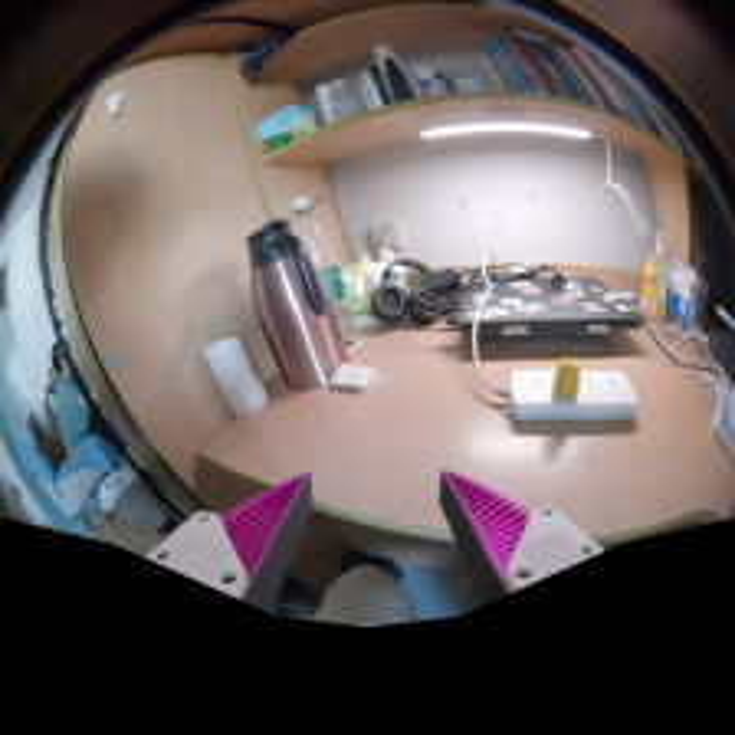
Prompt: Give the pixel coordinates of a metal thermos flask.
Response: <293, 310>

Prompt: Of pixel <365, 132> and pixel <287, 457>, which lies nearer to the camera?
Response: pixel <287, 457>

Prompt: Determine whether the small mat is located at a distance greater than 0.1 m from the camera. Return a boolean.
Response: no small mat visible

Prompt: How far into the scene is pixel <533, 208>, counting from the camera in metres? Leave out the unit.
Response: 0.638

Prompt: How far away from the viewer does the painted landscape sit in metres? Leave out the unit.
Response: no painted landscape visible

